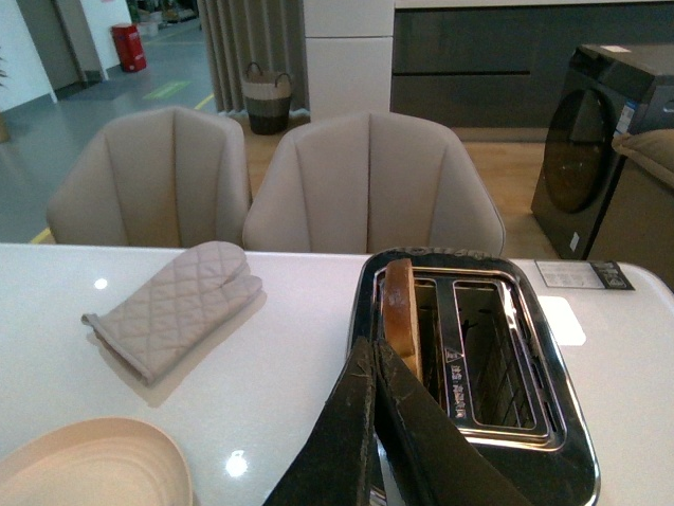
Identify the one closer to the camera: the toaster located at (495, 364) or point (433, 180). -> the toaster located at (495, 364)
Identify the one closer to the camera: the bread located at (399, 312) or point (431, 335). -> the bread located at (399, 312)
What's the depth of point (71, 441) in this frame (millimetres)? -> 426 mm
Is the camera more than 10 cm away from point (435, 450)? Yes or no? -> no
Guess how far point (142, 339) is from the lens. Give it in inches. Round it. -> 21 in
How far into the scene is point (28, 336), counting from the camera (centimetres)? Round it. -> 59 cm
